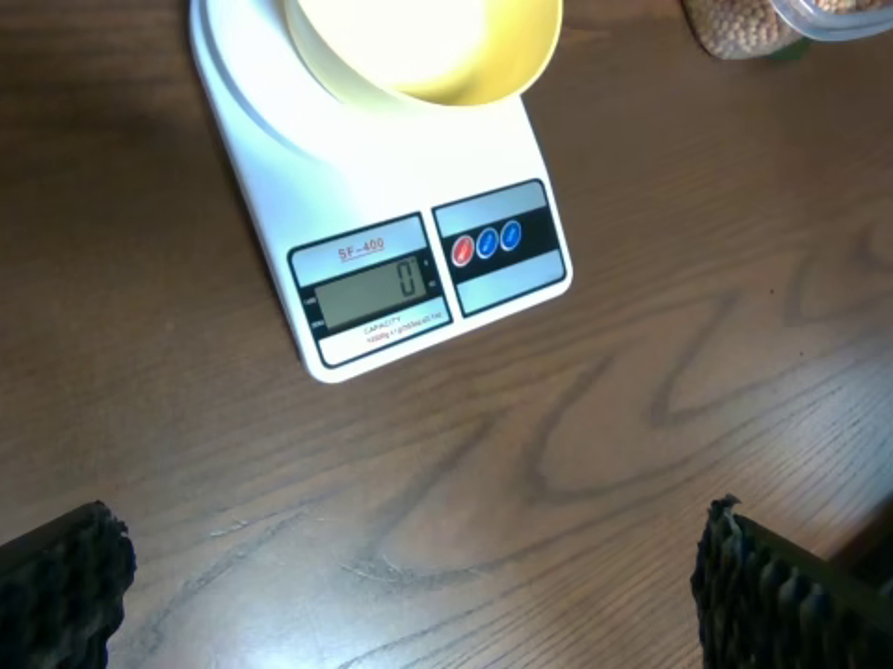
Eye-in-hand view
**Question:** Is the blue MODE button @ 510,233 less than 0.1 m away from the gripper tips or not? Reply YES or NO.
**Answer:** NO

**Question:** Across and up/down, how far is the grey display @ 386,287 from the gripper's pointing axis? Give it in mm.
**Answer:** left: 15 mm; down: 31 mm

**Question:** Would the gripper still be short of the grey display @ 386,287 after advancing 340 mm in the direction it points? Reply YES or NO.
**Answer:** NO

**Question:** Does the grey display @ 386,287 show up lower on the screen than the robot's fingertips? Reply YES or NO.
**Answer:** NO

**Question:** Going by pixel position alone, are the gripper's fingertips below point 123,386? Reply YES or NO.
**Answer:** YES

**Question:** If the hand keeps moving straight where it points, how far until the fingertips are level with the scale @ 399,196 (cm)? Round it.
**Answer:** approximately 21 cm

